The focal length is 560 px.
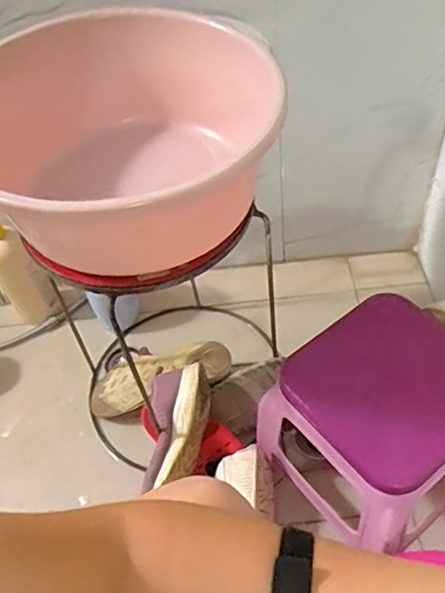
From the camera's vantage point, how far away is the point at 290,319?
1073 millimetres

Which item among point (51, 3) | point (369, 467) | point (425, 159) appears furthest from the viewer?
point (425, 159)

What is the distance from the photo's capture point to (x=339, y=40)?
0.86 meters

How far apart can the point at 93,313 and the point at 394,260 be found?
0.63m

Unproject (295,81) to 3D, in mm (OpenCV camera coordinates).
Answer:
(119, -343, 899)

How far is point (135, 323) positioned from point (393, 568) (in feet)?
2.75

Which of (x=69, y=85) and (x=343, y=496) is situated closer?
(x=69, y=85)

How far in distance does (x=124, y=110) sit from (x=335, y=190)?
0.47 m

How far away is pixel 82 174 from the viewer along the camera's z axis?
30.01 inches

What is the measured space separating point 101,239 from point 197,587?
325 mm

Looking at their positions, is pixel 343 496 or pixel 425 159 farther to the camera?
pixel 425 159

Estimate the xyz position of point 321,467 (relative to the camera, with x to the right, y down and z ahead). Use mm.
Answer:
(167, 286, 918)

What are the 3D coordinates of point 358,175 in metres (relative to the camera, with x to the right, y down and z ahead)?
(0.256, -0.225, 1.034)

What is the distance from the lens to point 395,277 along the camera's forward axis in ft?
3.71

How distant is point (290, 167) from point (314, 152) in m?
0.05

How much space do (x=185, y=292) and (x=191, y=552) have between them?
79.4cm

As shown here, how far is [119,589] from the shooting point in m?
0.32

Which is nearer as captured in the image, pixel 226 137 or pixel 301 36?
pixel 226 137

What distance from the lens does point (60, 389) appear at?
1.04 meters

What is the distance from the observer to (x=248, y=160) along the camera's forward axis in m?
0.53

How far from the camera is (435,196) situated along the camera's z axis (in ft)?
3.42

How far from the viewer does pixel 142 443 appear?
3.163 feet

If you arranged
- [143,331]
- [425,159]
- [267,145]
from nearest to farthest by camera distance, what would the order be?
1. [267,145]
2. [425,159]
3. [143,331]
